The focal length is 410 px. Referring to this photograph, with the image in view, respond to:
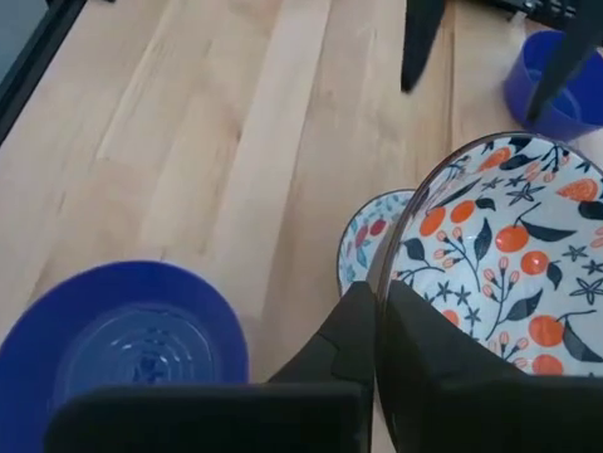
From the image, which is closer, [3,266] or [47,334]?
[47,334]

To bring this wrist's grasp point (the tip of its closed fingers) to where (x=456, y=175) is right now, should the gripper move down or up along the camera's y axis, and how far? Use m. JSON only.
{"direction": "up", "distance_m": 0.036}

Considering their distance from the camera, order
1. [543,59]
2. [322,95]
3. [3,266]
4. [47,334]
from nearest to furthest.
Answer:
[47,334] < [3,266] < [322,95] < [543,59]

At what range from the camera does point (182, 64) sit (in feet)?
1.127

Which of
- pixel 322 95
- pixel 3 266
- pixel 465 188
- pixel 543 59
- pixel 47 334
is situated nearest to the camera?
pixel 465 188

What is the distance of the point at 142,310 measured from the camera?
0.265 meters

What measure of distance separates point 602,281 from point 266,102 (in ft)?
0.907

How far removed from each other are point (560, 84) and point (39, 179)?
30.4 cm

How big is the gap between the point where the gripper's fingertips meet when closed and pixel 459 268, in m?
0.054

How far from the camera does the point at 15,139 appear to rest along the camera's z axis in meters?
0.294

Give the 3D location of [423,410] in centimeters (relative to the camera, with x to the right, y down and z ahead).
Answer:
(2.0, 3.0, 6.5)

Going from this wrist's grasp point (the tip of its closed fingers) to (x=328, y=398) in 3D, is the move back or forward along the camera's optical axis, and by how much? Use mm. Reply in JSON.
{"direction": "back", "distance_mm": 73}

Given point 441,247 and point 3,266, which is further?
point 3,266

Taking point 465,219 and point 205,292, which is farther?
point 205,292

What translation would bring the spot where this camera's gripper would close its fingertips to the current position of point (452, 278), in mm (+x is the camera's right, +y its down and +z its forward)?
(35, 0, 38)

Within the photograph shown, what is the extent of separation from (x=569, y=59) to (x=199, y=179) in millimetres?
245

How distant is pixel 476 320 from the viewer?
0.478 ft

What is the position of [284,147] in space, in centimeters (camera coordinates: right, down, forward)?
(-1.3, -6.3, 33.2)

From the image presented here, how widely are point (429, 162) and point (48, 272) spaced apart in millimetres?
295

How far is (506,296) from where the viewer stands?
14.9 centimetres

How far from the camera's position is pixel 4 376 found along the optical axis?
21.1 cm

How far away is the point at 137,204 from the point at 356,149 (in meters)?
0.175

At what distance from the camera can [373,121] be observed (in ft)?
1.182

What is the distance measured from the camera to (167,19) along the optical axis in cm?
35.9

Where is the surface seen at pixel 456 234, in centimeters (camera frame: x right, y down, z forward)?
(5.7, 0.3, 14.5)

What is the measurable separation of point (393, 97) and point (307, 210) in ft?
0.488

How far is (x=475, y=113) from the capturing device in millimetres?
389
